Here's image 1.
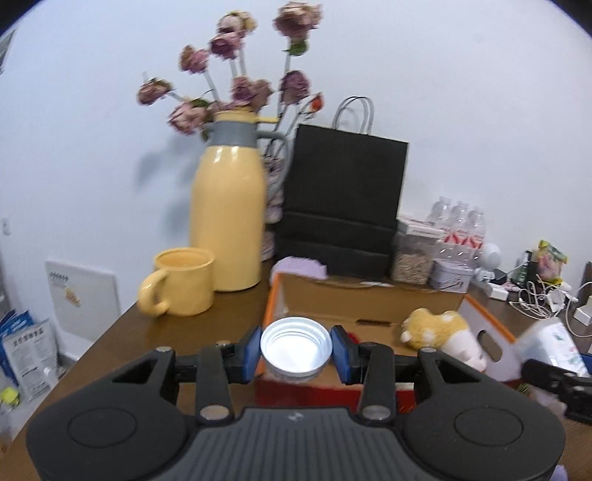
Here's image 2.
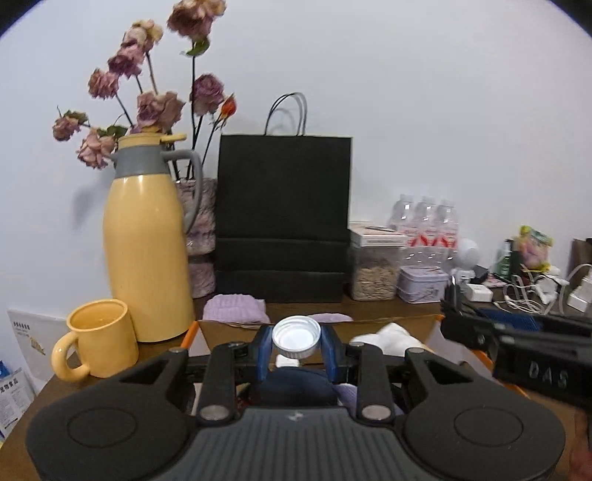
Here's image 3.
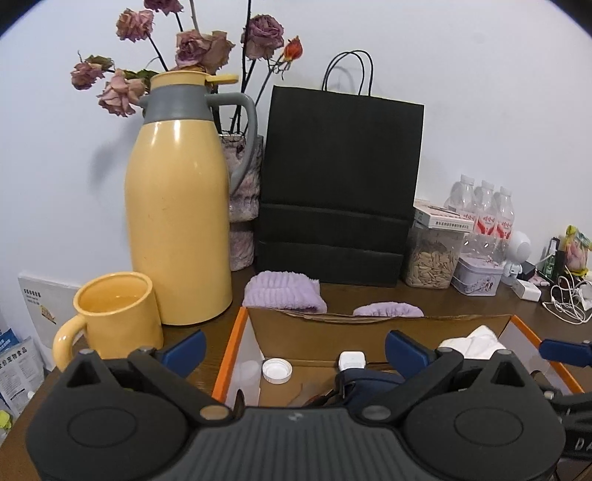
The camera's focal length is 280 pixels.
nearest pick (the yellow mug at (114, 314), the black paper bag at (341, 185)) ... The yellow mug
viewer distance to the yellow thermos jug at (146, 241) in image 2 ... 13.5 inches
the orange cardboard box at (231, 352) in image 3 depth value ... 7.8 inches
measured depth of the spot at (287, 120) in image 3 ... 15.5 inches
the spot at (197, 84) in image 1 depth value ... 23.3 inches
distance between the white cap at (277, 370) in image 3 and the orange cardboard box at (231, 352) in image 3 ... 3.3 inches
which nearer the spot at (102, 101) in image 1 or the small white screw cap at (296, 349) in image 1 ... The small white screw cap at (296, 349) in image 1
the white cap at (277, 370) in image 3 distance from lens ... 10.4 inches
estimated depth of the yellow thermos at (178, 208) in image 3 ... 11.0 inches
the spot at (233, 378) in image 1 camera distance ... 4.0 inches
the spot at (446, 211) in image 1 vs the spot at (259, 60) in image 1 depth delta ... 3.8 inches
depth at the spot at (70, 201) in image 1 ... 27.8 inches
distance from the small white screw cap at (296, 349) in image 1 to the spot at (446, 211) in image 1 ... 27.5 inches
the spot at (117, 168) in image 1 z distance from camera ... 26.5 inches
